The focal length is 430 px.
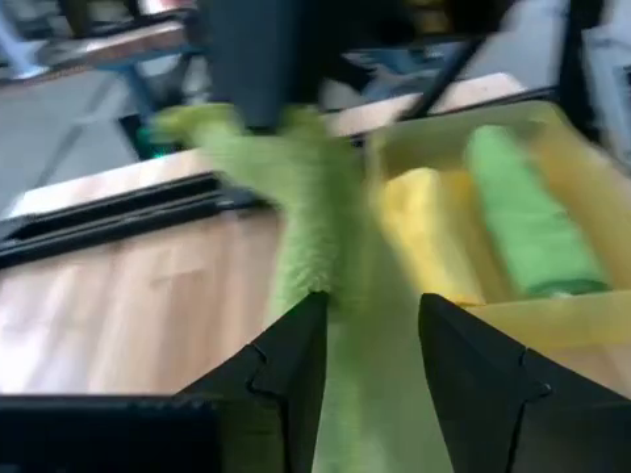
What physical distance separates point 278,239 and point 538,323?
0.260 meters

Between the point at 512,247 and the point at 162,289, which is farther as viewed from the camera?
the point at 162,289

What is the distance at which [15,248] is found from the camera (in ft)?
1.703

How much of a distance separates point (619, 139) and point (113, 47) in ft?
3.882

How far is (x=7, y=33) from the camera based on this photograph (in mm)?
3487

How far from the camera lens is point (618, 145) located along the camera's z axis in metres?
0.403

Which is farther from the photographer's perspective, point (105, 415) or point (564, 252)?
point (564, 252)

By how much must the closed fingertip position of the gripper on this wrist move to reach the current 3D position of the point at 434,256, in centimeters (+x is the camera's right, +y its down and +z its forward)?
(7.3, -0.5, 20.9)

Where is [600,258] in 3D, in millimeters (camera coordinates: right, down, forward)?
(224, 17, 319)

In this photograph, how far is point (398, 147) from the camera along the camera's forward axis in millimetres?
448

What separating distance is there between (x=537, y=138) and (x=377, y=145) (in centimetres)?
16.3

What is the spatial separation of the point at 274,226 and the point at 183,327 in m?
0.140

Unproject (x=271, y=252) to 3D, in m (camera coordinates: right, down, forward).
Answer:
(-0.044, 0.017, 0.433)

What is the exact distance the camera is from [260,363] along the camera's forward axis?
0.224 feet

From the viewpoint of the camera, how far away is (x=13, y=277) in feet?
1.662

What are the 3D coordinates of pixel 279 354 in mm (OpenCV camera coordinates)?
(-6, 20, 71)

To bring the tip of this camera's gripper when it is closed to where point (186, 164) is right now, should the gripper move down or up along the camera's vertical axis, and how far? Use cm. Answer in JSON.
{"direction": "up", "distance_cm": 11.4}

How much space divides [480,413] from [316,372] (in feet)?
0.100

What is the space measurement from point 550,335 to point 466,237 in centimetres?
11.7

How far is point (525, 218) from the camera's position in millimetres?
319

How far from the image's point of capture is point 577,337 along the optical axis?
281 millimetres

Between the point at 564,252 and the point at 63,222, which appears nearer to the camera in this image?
the point at 564,252

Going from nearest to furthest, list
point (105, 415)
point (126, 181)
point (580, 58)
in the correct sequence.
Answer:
point (105, 415)
point (580, 58)
point (126, 181)

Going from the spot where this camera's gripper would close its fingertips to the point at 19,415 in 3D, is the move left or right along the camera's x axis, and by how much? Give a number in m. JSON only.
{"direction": "left", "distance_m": 0.041}

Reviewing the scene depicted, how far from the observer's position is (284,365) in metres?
0.067

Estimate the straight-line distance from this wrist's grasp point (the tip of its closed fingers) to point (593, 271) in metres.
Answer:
0.237

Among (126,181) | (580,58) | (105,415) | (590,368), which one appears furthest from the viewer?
(126,181)
